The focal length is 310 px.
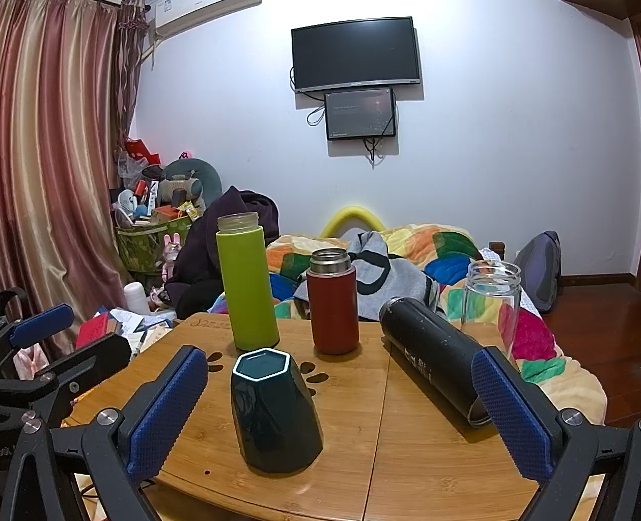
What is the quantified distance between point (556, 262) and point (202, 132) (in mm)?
2471

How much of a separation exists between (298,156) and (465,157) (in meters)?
1.037

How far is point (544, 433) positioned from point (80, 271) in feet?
7.099

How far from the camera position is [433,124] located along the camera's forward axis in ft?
5.434

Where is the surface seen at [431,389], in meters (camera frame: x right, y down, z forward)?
(0.119, 0.140, 0.306)

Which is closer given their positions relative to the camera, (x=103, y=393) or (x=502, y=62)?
(x=103, y=393)

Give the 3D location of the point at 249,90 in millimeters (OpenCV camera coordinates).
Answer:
(-481, -1123, 1834)

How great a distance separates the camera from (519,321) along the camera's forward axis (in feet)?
1.897

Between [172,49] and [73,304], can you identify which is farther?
[172,49]

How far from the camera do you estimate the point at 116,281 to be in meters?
1.793

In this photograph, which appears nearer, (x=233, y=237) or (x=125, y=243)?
(x=233, y=237)

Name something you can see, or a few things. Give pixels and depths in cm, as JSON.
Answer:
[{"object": "colourful quilt", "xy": [426, 250], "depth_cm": 101.2}]

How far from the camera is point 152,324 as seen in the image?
911 mm

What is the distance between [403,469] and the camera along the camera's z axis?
0.685 feet

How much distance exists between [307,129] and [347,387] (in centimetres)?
179.7

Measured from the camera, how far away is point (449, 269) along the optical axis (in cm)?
86.7

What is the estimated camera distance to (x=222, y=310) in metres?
0.744

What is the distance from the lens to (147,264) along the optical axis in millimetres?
1849
